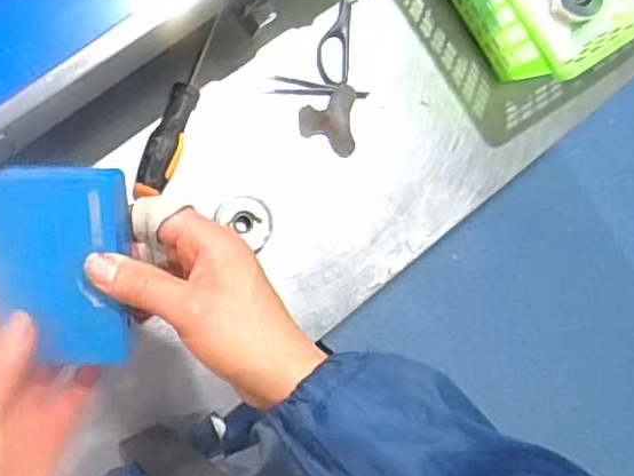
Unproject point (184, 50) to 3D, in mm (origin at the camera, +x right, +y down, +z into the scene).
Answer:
(-107, -152, 556)

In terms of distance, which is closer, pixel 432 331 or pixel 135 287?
pixel 135 287

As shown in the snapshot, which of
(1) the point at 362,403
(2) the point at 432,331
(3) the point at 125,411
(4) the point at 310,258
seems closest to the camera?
(1) the point at 362,403

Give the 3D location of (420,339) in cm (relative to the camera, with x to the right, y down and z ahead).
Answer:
(19.4, 19.2, 137.3)

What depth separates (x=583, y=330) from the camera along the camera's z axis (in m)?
1.49

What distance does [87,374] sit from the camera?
41.9 cm

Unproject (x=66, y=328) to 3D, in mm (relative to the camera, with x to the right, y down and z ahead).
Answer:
(-133, 48, 361)

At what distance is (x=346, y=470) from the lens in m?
0.33

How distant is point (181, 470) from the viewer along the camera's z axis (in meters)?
0.44

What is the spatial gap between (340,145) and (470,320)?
919 mm

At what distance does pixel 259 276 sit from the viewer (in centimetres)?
34.9

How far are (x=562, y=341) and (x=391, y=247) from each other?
97.3cm

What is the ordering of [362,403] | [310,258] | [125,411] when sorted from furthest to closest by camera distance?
[310,258] → [125,411] → [362,403]

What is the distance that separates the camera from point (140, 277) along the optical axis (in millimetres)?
342

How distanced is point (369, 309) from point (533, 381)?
390mm

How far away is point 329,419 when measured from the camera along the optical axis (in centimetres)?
33.0

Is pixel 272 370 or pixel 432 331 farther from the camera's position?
pixel 432 331

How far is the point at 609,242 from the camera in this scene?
141.8 centimetres

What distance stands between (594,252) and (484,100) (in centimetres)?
88.3

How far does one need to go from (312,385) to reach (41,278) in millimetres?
150

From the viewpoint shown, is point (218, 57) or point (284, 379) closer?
point (284, 379)

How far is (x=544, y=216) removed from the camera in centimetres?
148.1

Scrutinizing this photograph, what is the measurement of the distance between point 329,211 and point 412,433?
309 millimetres
